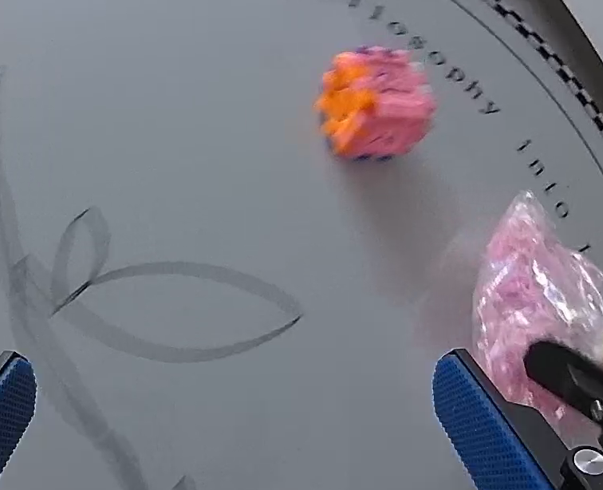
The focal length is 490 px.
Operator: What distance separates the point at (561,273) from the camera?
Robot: About 0.191 m.
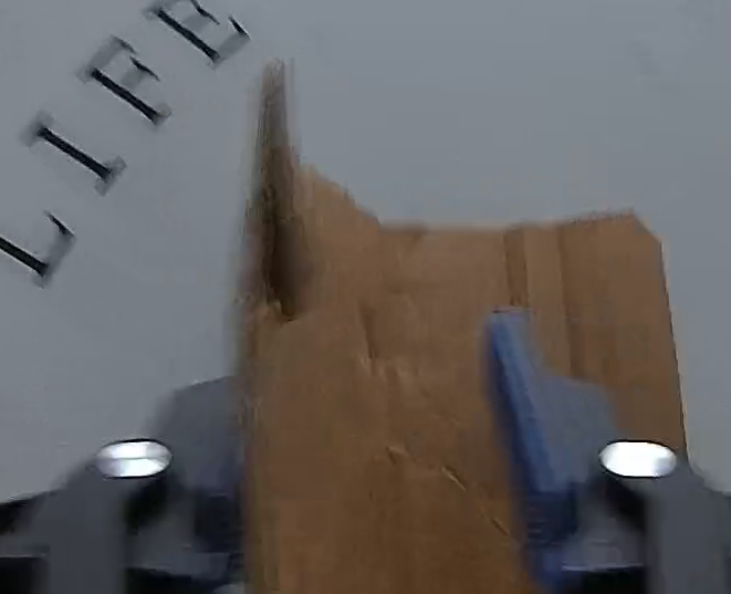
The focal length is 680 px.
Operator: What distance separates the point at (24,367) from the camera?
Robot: About 0.125 m.
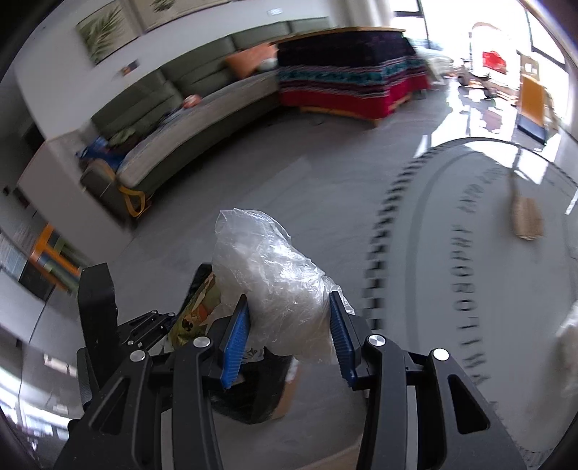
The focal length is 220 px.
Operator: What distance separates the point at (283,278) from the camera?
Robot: About 0.114 m.
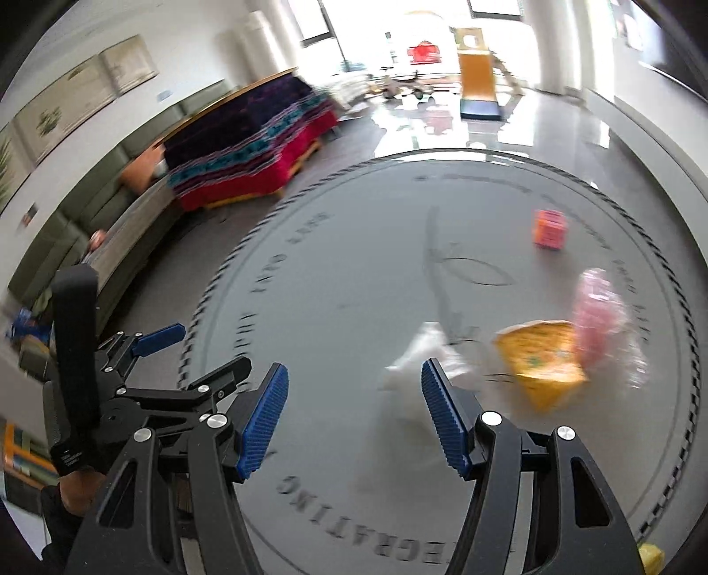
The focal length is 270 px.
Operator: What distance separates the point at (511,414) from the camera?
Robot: About 0.201 m.
